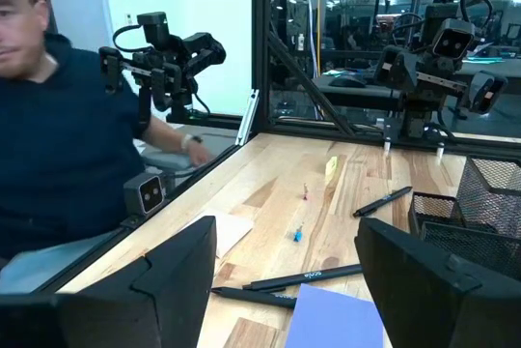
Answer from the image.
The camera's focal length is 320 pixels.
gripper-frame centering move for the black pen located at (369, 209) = right: 0.144 metres and down: 0.148 metres
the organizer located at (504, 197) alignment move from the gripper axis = right: 0.240 metres and down: 0.079 metres
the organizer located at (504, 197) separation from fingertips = 0.320 metres
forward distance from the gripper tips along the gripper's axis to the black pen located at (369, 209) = 0.308 metres
